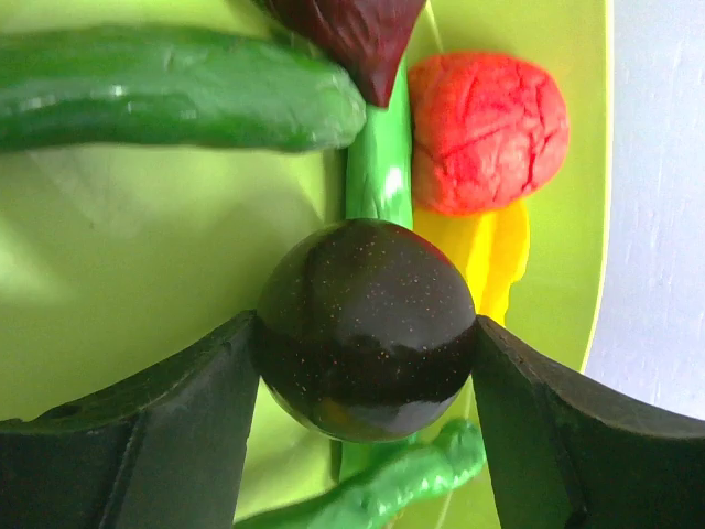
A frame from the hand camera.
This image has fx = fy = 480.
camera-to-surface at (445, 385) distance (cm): 12.3
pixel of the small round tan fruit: No small round tan fruit visible
